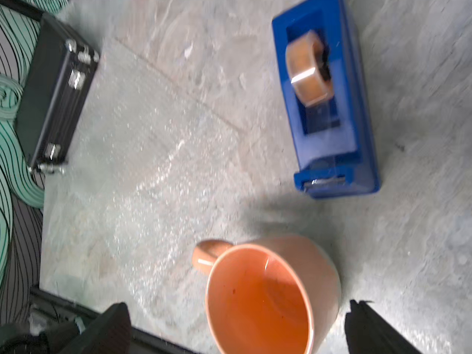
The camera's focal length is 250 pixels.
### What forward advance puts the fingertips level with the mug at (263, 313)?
9.8 centimeters

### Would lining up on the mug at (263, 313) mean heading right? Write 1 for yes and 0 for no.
1

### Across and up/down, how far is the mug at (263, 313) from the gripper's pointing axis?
2.9 centimeters right; 13.1 centimeters down

